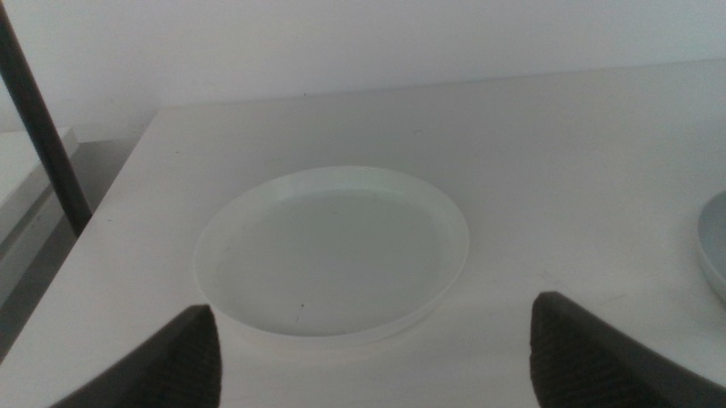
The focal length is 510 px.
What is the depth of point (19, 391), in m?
0.286
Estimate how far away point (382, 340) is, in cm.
29.9
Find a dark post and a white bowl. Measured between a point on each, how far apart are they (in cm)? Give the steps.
Dark post: at (41, 113), depth ≈ 38.3 cm
White bowl: at (330, 249), depth ≈ 36.8 cm
Difference across the image ≈ 23.8 cm
Depth difference = 38.3 − 36.8 = 1.5 cm
Straight-line distance = √(difference across the image² + depth difference²) = √(23.8² + 1.5²) = 23.8 cm
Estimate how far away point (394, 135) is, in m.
0.524
